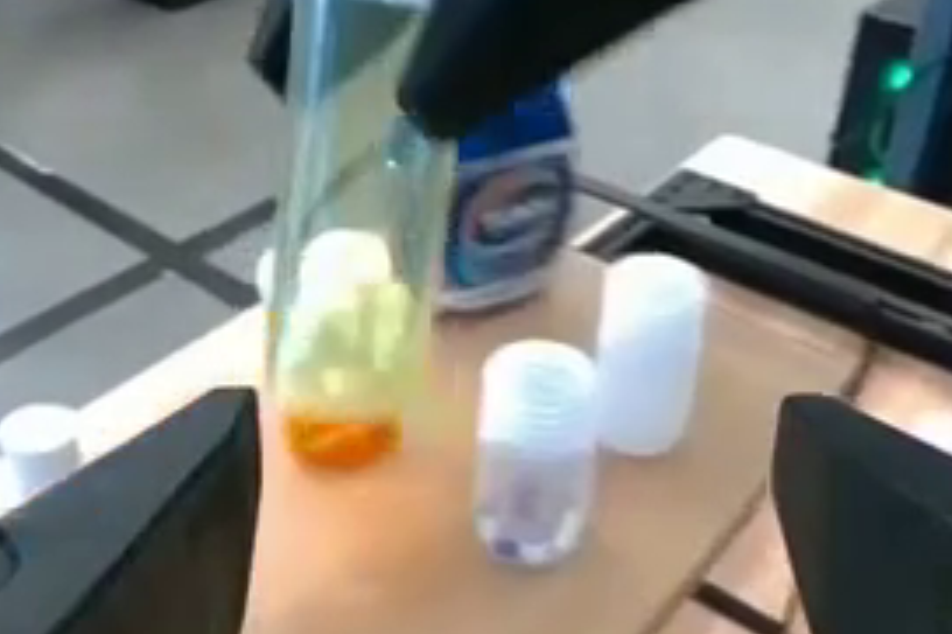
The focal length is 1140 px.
Prompt: What is the length of the white cap near x=652, y=288 at its widest or tallest, whichever is longer?
(A) 6.5 cm
(B) 26.1 cm
(C) 13.0 cm
Response: (A) 6.5 cm

Prompt: The white cap near x=652, y=288 width?
(A) 3.1 cm
(B) 6.6 cm
(C) 14.2 cm
Response: (A) 3.1 cm

Prompt: Say the depth of the blue bottle.
(A) 67.2 cm
(B) 42.0 cm
Response: (B) 42.0 cm

